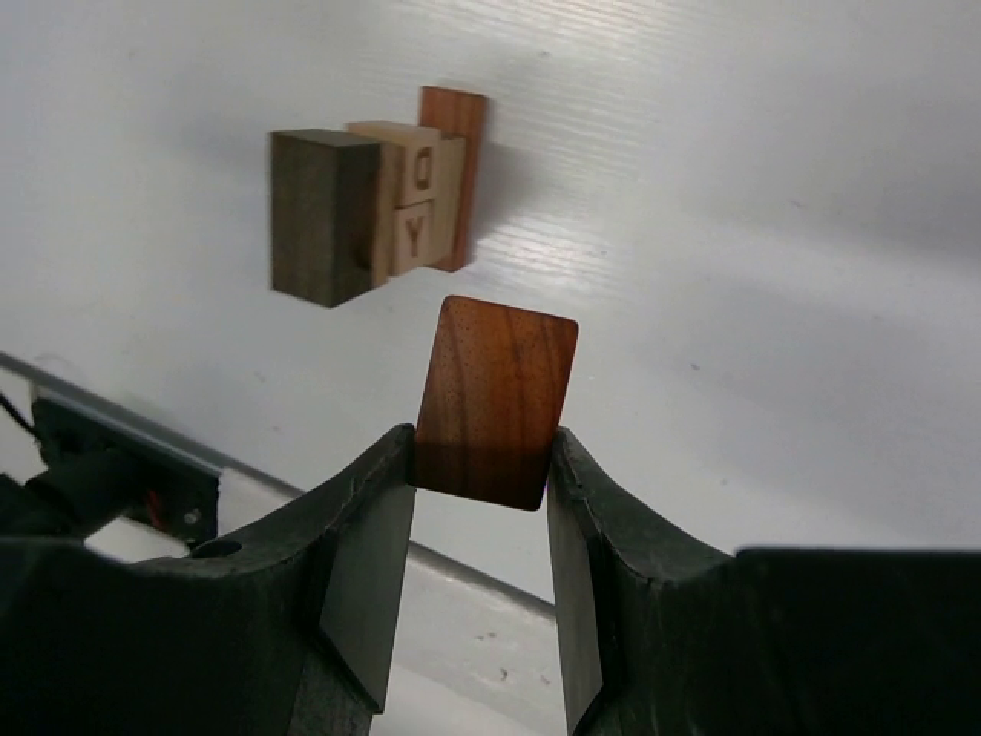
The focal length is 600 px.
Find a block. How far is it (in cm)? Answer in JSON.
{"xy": [322, 169], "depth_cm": 20.6}
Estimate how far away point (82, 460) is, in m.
0.48
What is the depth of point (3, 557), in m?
0.03
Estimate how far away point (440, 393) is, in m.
0.13
